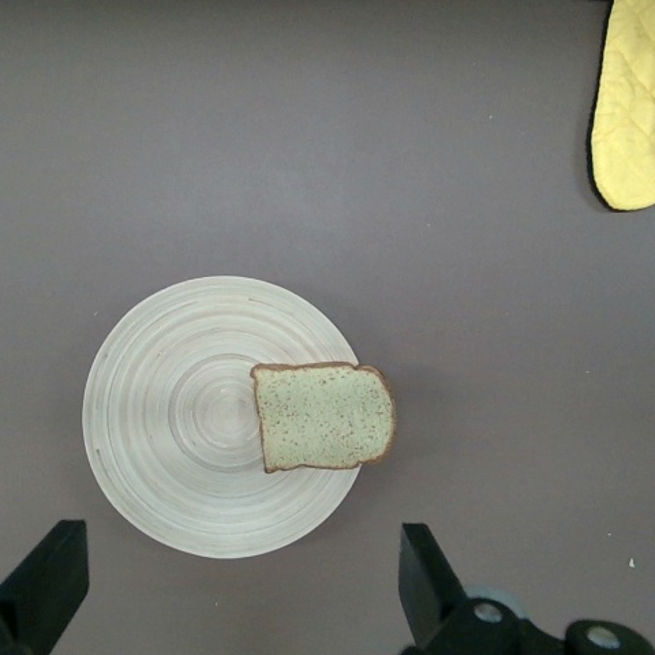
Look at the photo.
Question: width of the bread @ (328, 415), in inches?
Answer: Something like 5.5in.

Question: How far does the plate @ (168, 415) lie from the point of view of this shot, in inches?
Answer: I'd say 22.5in.

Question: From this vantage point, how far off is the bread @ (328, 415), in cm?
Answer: I'd estimate 53.7cm.

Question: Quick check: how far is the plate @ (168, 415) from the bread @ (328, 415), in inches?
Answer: Looks like 6.8in.

